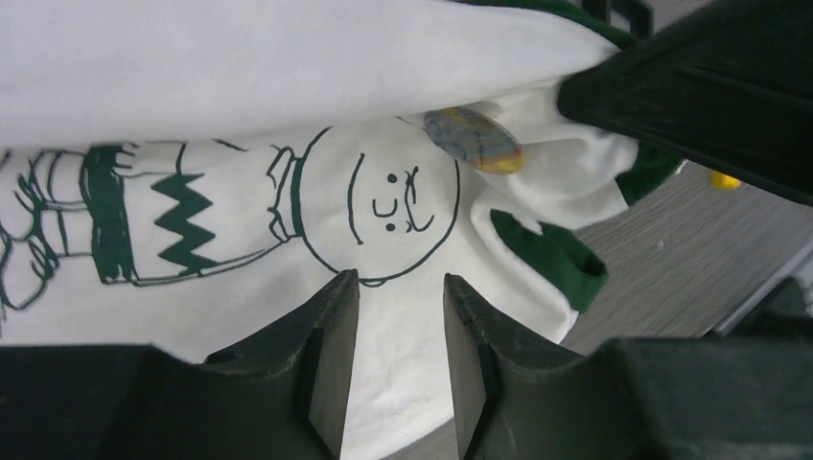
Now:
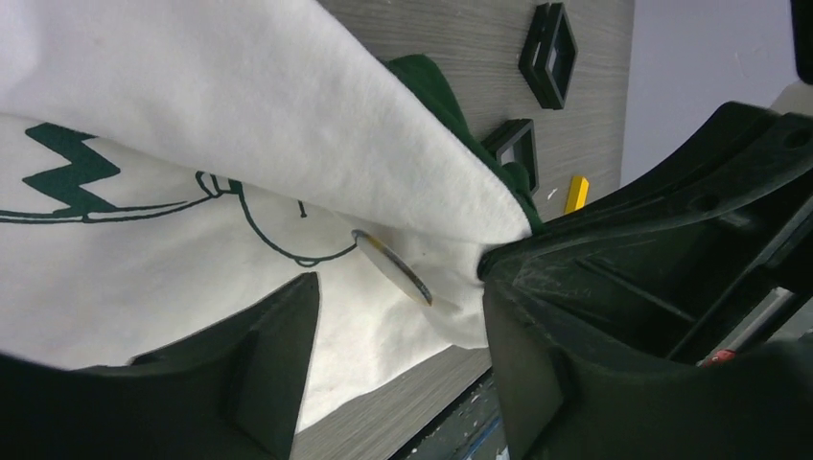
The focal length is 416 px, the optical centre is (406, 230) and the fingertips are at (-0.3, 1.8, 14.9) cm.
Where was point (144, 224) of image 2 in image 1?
[238, 271]
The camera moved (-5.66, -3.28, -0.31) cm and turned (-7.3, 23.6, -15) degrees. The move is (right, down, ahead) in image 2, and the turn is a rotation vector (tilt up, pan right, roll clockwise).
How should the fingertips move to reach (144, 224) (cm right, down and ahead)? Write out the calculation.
In image 1: (238, 271)
Lens distortion: small
With the camera's turn undone = (238, 271) rotated by (7.3, -23.6, 15) degrees = (-17, 135)
Shift in x = -17 - 144 = -161 px
Pixels from centre = -17 - 406 = -423 px
Depth = (focal length × move right - pixels from centre × move ahead) / shift = (416 × (-5.66) - (-423) × (-0.31)) / (-161) = (-2354.56 - 131.13) / (-161) = -2485.69 / (-161) = 15.4 cm
Right of the camera = (x - centre x) × depth / focal length = (144 - 406) × 15.4 / 416 = -9.7 cm
Down from the camera = (y - centre y) × depth / focal length = (224 - 230) × 15.4 / 416 = -0.2 cm
Offset = (right, down, depth) - fingertips = (-9.7, -0.2, 15.4) - (-0.3, 1.8, 14.9) = (-9.4, -2.0, 0.5) cm
Between the fingers? no
